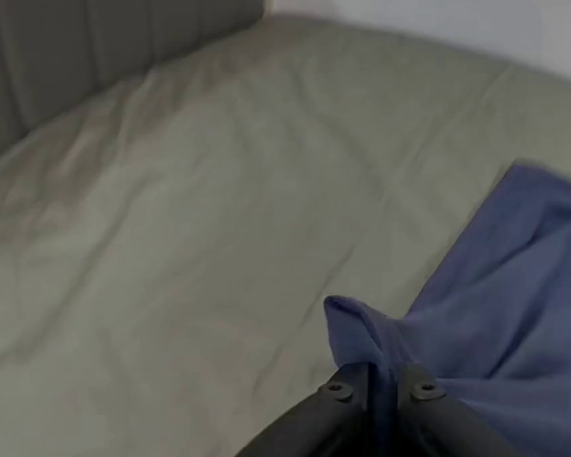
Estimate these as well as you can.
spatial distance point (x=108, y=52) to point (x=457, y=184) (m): 0.619
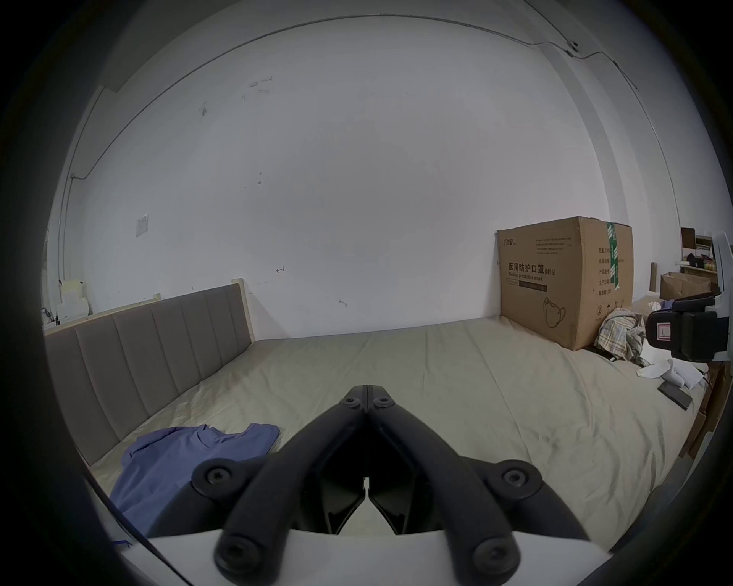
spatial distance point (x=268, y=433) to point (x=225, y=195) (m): 1.339
